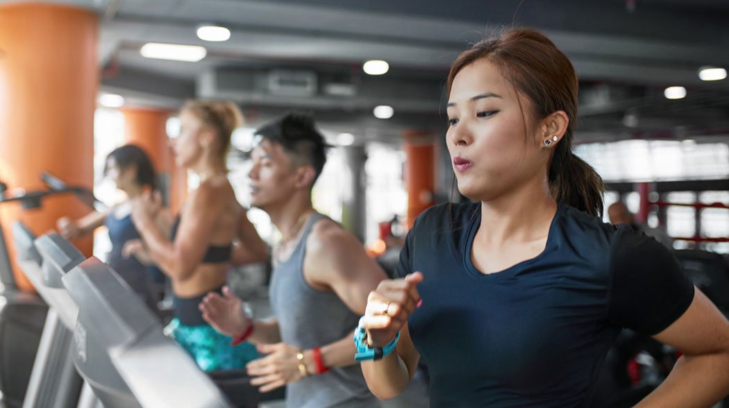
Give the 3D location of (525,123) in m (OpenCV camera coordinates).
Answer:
(0.23, -0.12, 1.08)

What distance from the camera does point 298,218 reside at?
204 centimetres

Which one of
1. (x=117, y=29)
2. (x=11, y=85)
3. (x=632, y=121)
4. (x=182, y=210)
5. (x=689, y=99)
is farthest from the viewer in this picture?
(x=632, y=121)

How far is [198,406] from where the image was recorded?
1.80 feet

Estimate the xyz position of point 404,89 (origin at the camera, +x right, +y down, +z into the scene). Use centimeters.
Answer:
(54, -156, 1021)

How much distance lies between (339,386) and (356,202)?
14431 mm

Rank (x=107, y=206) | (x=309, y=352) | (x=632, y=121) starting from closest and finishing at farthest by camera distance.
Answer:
(x=309, y=352)
(x=107, y=206)
(x=632, y=121)

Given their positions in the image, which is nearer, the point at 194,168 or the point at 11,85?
the point at 194,168

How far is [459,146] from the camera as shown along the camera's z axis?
1.08m

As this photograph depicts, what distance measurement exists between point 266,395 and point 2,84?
3914 mm

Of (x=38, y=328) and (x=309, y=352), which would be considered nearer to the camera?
(x=309, y=352)

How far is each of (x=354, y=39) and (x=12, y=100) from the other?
2.95 metres

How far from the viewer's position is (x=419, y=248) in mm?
1171

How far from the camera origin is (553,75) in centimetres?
111

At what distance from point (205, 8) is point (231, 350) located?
3.83 m

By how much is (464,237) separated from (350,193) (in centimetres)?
1500

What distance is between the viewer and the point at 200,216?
9.06 ft

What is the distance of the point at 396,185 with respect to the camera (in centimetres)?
1816

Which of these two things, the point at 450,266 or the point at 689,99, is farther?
the point at 689,99

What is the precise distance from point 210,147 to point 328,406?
154 centimetres

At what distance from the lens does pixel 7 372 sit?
3.04 metres

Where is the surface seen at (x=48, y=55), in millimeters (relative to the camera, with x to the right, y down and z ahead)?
(-2196, -1029, 5195)

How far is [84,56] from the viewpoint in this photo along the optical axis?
17.7 ft
